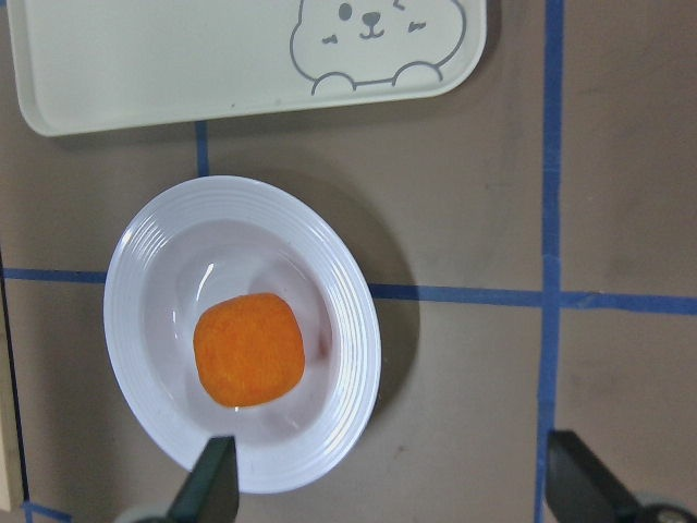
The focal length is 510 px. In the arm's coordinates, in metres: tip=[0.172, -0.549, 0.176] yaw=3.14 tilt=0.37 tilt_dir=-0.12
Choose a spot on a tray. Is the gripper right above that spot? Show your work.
Tray: at (105, 64)
Going straight down, the gripper lands at: (467, 332)
Gap right in the image ≈ -0.273 m
Gap up in the image ≈ 0.200 m
Image right, in the arm's axes = (cos(yaw), sin(yaw)) = (cos(3.14), sin(3.14)) = (-1.000, 0.002)
Image up, in the arm's axes = (-sin(yaw), cos(yaw)) = (-0.002, -1.000)
Move = gap right * image right + gap up * image up = -0.273 * (-1.000, 0.002) + 0.200 * (-0.002, -1.000) = (0.273, -0.201) m
New position = tip + move = (0.172, -0.549) + (0.273, -0.201) = (0.445, -0.750) m
Distance to move = sqrt(0.273^2 + (-0.201)^2) = 0.339 m
Lined up (within 0.02 m)? 0.339 >= 0.02, so no
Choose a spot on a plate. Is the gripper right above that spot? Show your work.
Plate: at (219, 239)
Going straight down, the gripper lands at: (467, 332)
Gap right in the image ≈ -0.169 m
Gap up in the image ≈ 0.063 m
Image right, in the arm's axes = (cos(yaw), sin(yaw)) = (cos(3.14), sin(3.14)) = (-1.000, 0.002)
Image up, in the arm's axes = (-sin(yaw), cos(yaw)) = (-0.002, -1.000)
Move = gap right * image right + gap up * image up = -0.169 * (-1.000, 0.002) + 0.063 * (-0.002, -1.000) = (0.169, -0.063) m
New position = tip + move = (0.172, -0.549) + (0.169, -0.063) = (0.341, -0.612) m
Distance to move = sqrt(0.169^2 + (-0.063)^2) = 0.180 m
Lined up (within 0.02 m)? 0.180 >= 0.02, so no
